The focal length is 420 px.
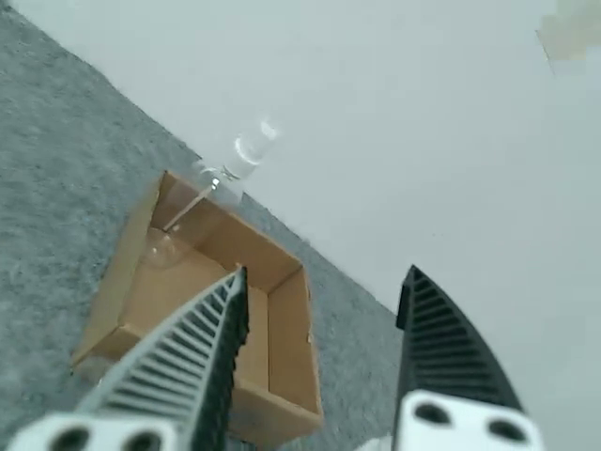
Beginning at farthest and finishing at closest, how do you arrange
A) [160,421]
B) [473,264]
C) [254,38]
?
[473,264] → [254,38] → [160,421]

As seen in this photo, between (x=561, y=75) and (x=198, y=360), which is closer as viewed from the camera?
(x=198, y=360)

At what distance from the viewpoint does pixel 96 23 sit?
0.459 metres

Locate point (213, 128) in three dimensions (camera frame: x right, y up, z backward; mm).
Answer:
(-110, 128, -542)

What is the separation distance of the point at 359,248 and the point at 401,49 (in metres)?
0.293

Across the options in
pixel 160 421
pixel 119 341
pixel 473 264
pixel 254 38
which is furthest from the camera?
pixel 473 264

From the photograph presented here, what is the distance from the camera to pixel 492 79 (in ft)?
1.622

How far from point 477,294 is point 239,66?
505 millimetres

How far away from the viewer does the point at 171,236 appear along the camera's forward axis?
14.59 inches

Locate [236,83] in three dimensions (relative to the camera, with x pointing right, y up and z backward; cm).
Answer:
(-7.6, 17.4, -50.8)

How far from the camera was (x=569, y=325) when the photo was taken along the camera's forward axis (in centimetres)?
71.0

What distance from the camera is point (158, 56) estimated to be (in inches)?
19.43

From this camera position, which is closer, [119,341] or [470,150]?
[119,341]

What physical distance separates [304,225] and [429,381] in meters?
0.543

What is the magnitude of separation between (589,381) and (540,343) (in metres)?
0.134

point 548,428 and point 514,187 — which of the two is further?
point 548,428

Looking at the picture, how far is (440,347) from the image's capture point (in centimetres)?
9.8

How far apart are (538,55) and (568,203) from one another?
0.217 m

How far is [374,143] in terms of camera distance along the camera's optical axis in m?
0.558

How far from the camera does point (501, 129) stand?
52.9cm

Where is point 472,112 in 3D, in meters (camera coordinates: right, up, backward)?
(0.211, 0.142, -0.518)

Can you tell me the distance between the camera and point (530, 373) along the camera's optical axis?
79.3 cm

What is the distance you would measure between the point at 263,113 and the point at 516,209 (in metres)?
0.374
